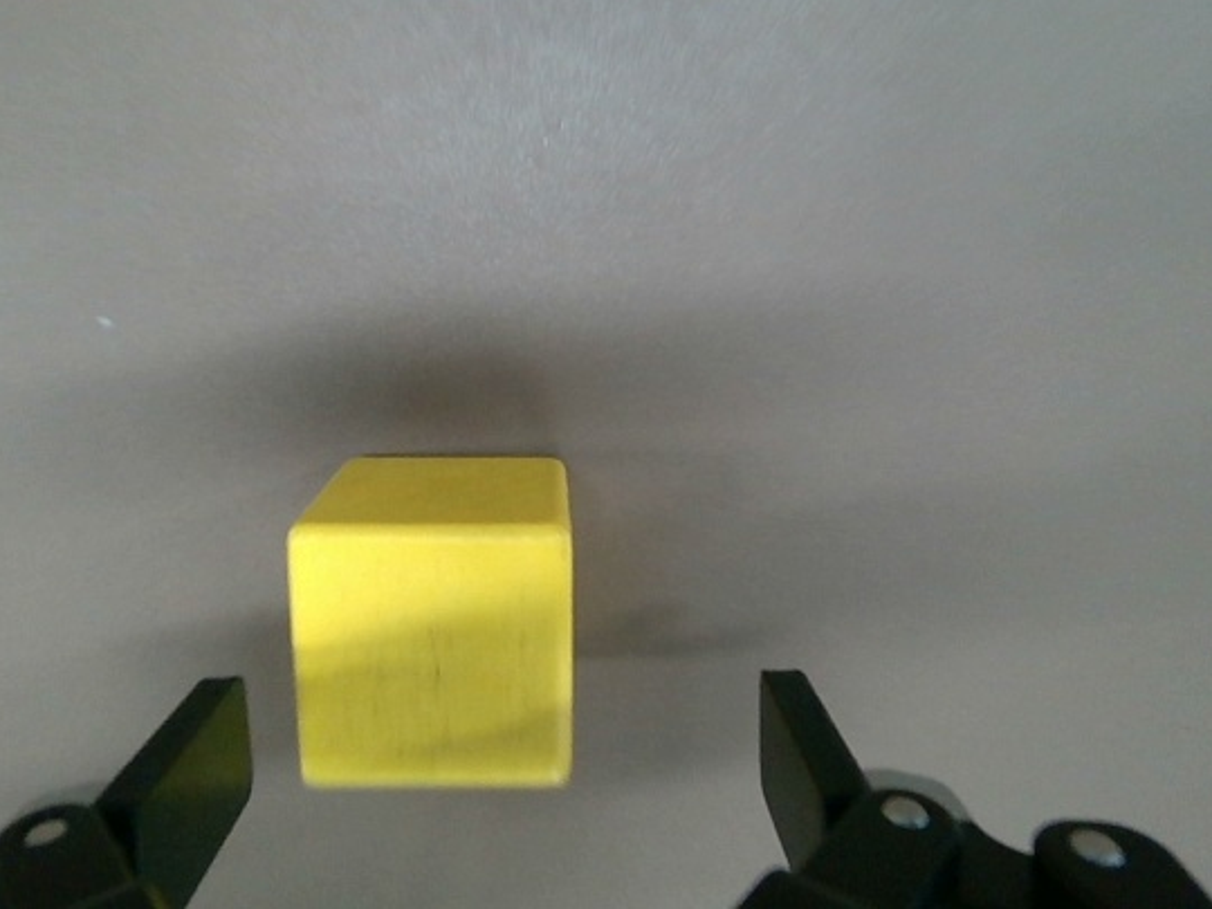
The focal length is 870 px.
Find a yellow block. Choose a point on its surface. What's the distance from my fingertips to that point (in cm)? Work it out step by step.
Where the fingertips would meet: at (505, 690), depth ≈ 16.4 cm
Yellow block: at (434, 625), depth ≈ 15.1 cm
Forward = object depth - fingertip depth = 15.1 - 16.4 = -1.3 cm
Right of the fingertips ≈ -1.1 cm
Down from the fingertips ≈ -1.6 cm
Straight-line distance = sqrt(forward^2 + right^2 + down^2) = sqrt((-1.3)^2 + (-1.1)^2 + (-1.6)^2) = 2.3 cm
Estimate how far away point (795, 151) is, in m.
0.185
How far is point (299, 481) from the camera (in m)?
0.195
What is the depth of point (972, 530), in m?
0.199
